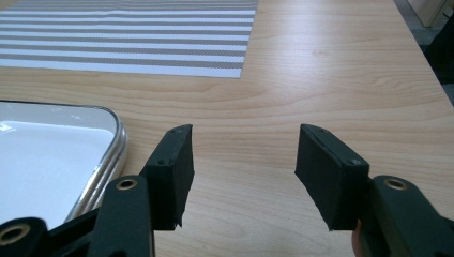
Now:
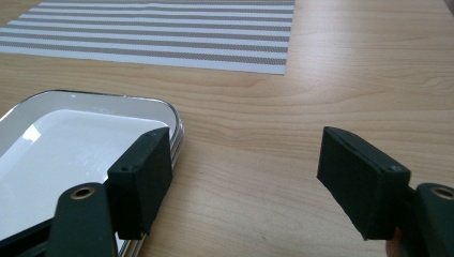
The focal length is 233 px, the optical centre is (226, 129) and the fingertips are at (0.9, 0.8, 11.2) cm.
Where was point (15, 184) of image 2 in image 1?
out of view
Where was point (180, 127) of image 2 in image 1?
[121, 135]
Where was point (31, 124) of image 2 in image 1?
out of view
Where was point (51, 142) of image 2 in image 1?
out of view
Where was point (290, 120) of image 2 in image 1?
[241, 123]
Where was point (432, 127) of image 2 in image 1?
[378, 126]
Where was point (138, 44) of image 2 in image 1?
[97, 51]
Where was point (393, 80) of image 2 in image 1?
[344, 81]
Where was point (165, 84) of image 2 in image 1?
[120, 91]
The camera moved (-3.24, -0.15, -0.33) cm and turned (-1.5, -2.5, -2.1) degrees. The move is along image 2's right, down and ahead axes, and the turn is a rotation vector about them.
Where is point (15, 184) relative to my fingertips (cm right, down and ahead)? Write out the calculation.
Same point in image 1: out of view, so can't triangulate
Depth by eye ≈ 17.5 cm
Right of the camera ≈ -16.0 cm
Down from the camera ≈ 4.2 cm
Offset = (right, down, depth) - fingertips = (-16.0, 4.2, 17.5) - (0.9, 0.8, 11.2) = (-16.9, 3.4, 6.3) cm
Between the fingers? no
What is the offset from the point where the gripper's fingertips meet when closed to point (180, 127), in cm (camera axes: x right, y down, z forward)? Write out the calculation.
Same point in image 1: (121, 135)
Lens distortion: small
Without the rotation = (121, 135) rotated by (1.5, 2.5, 2.1) degrees = (133, 125)
Disparity in x = 133 - 180 = -47 px
Pixels from centre = 133 - 226 = -93 px
Depth = (focal length × move right - pixels from centre × move ahead) / disparity = (233 × (-3.24) - (-93) × (-0.33)) / (-47) = (-754.92 - 30.69) / (-47) = -785.61 / (-47) = 16.7 cm
Right of the camera = (x - centre x) × depth / focal length = (180 - 226) × 16.7 / 233 = -3.3 cm
Down from the camera = (y - centre y) × depth / focal length = (127 - 129) × 16.7 / 233 = -0.1 cm
Offset = (right, down, depth) - fingertips = (-3.3, -0.1, 16.7) - (0.9, 0.8, 11.2) = (-4.2, -0.9, 5.5) cm
Between the fingers? no
